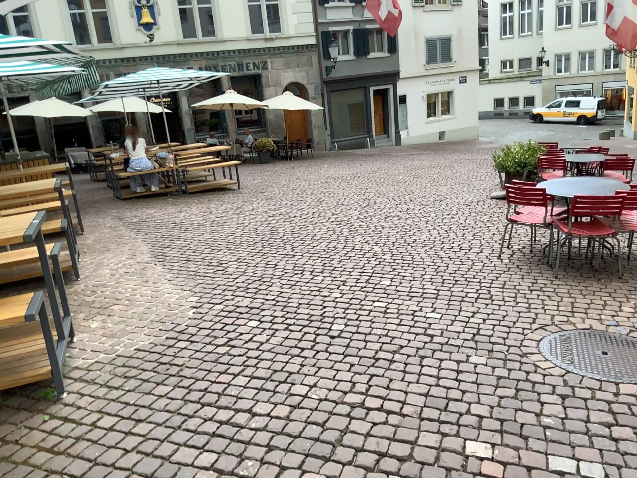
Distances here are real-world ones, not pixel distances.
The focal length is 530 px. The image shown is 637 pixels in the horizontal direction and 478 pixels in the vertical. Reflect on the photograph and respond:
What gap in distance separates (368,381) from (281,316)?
1.15 metres

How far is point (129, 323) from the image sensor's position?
12.8ft

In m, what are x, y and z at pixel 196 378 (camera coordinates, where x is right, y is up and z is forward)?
(-0.67, -0.80, 3.05)

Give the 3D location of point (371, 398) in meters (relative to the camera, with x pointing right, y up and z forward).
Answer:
(0.30, -0.83, 2.77)

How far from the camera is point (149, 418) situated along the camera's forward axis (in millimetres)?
2658

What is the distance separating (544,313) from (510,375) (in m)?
1.09

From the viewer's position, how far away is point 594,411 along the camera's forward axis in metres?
2.61

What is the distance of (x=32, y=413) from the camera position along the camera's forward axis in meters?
2.80

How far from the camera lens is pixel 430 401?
273cm

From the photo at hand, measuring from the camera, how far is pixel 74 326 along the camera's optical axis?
3.85m

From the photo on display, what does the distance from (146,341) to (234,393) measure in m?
1.02

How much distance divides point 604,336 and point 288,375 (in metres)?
2.11

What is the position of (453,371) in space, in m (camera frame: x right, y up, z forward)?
(0.80, -0.76, 3.03)

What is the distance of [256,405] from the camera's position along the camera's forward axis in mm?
2729

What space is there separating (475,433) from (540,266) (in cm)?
291

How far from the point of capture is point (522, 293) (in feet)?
14.0

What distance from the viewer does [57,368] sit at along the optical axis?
302cm
